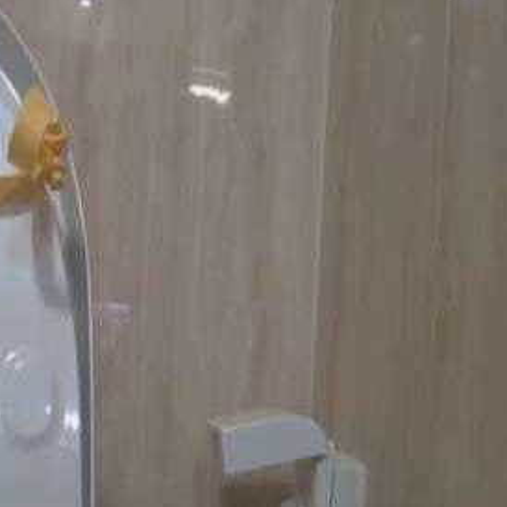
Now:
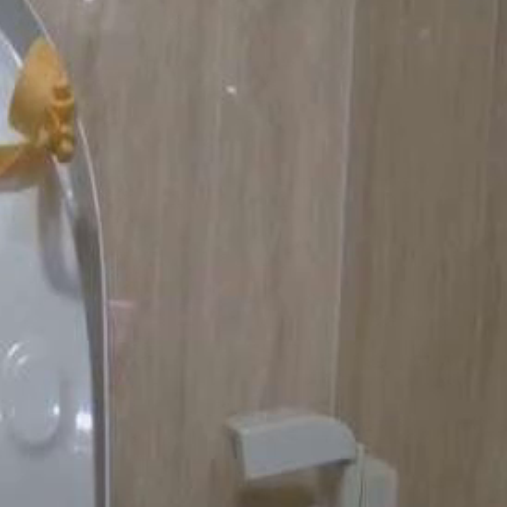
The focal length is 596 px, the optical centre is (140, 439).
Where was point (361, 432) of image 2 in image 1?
[333, 430]
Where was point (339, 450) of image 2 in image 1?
[312, 447]
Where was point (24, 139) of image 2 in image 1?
[21, 172]
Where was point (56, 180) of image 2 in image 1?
[48, 206]
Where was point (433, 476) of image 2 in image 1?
[396, 470]
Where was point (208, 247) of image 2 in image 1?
[192, 257]
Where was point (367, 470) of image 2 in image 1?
[337, 466]
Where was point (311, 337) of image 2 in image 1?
[290, 341]
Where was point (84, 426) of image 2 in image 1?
[72, 426]
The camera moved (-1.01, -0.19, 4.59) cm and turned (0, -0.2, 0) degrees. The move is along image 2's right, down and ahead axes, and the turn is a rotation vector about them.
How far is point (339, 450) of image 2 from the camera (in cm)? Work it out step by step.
Same point in image 1: (312, 447)
Lens distortion: small
With the camera's turn undone = (312, 447) rotated by (0, 0.2, 0) degrees = (314, 447)
Shift in x = 314 − 339 = -25 px
Pixels from centre = 314 − 140 = 174 px
Depth = (focal length × move right − pixels from centre × move ahead) ÷ shift = (596 × (-1.01) − 174 × 4.59) ÷ (-25) = (-601.96 − 798.66) ÷ (-25) = -1400.62 ÷ (-25) = 56.0 cm
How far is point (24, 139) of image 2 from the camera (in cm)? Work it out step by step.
Same point in image 1: (21, 172)
Lens distortion: small, but non-square pixels can throw off triangulation
Estimated depth ≈ 34.6 cm
